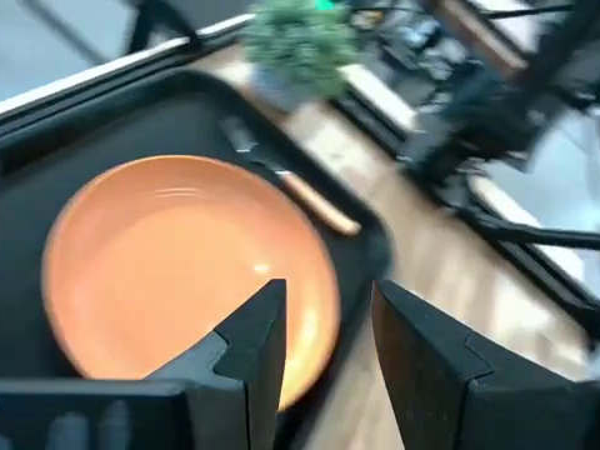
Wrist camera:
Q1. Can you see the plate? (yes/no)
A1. Yes

